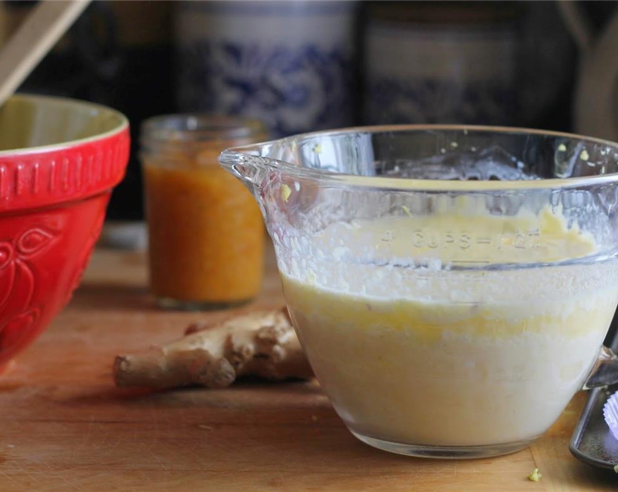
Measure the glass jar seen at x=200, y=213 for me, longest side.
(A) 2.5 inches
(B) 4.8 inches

(B) 4.8 inches

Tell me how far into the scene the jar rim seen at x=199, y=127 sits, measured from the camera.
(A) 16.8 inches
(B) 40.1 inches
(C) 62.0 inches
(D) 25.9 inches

(B) 40.1 inches

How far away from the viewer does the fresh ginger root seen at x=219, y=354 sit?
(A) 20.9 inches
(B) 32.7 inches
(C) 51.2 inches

(B) 32.7 inches

